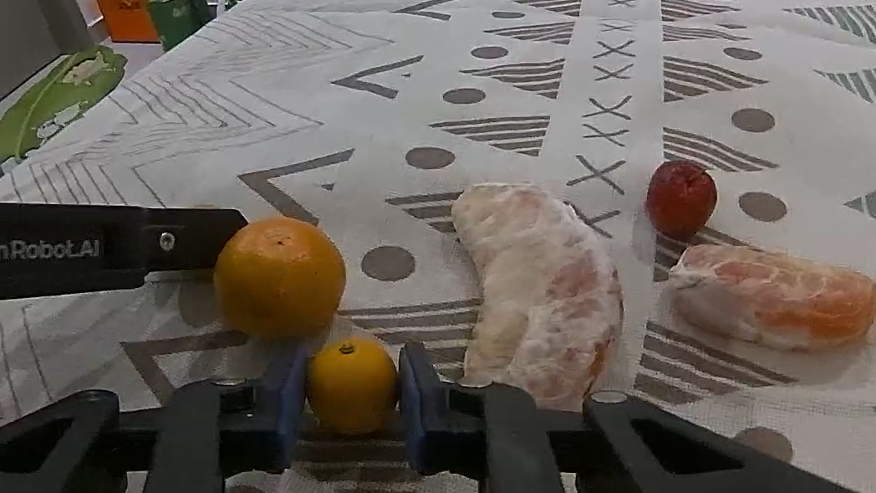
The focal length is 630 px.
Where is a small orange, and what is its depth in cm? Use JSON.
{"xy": [280, 277], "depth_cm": 17.4}
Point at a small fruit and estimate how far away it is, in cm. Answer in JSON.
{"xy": [349, 378], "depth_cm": 12.2}
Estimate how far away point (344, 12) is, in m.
0.378
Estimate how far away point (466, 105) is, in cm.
26.0
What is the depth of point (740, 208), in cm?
18.6
